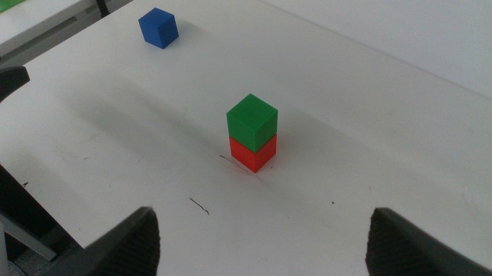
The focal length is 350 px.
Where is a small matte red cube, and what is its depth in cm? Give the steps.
Location: (254, 160)
Endpoints: (231, 155), (275, 152)
Apparent span = sqrt((275 - 231)^2 + (155 - 152)^2) = 44 px
True span ≈ 6.7 cm
Distance from the camera = focal length * true span / apparent span = 350 * 6.7 / 44 = 53.3 cm
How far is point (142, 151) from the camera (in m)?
0.562
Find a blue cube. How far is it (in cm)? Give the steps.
Location: (157, 21)
Endpoints: (144, 38), (174, 16)
Apparent span = sqrt((174 - 144)^2 + (38 - 16)^2) = 37 px
True span ≈ 7.9 cm
Distance from the camera = focal length * true span / apparent span = 350 * 7.9 / 37 = 74.7 cm
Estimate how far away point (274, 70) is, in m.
0.666
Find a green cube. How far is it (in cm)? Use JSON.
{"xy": [251, 116], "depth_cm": 45.0}
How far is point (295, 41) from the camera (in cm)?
71.7
